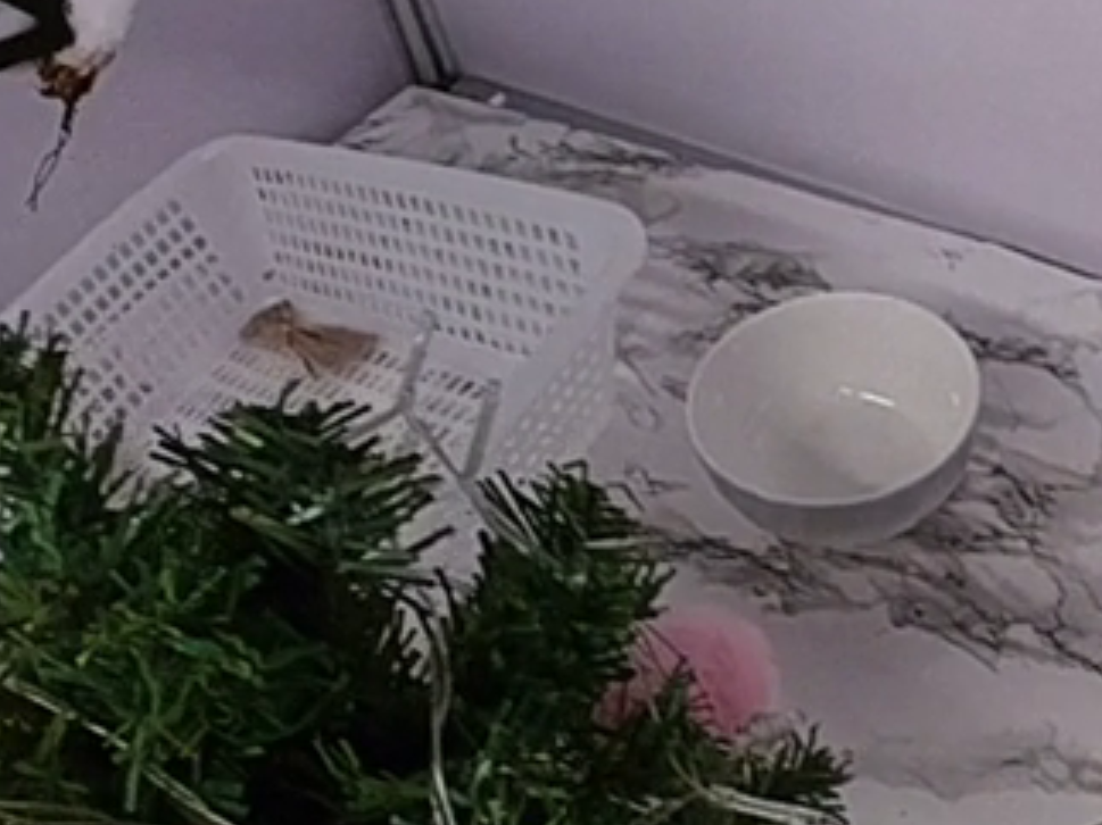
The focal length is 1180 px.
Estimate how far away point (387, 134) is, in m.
0.845
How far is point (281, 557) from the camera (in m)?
0.200
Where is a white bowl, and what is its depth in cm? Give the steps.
Pixel: (837, 403)
Endpoints: (690, 419), (974, 419)
Apparent size = 974 − 690 = 284 px
Actual size ≈ 11.4 cm
Depth = focal length × actual size / apparent size = 1180 × 11.4 / 284 = 47.4 cm
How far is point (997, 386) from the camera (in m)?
0.542
